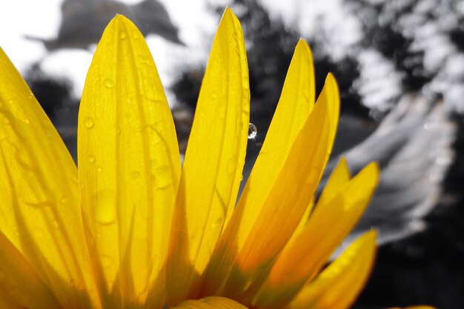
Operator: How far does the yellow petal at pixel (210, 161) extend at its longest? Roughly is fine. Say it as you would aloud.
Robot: Two inches.
